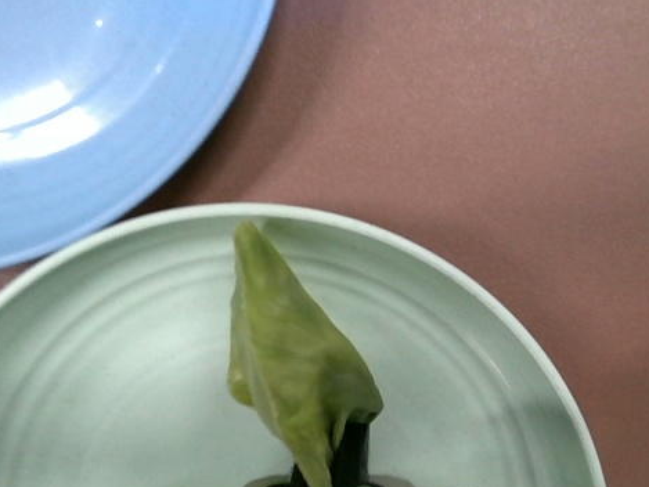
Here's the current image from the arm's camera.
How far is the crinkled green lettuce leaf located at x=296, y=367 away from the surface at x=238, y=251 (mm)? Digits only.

30

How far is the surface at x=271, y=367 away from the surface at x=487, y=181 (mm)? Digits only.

85

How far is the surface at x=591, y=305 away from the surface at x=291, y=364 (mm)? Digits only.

96

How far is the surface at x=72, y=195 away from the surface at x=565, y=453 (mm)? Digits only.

152

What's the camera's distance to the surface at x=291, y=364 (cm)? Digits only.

12.0

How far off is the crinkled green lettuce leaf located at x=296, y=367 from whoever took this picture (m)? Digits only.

0.120

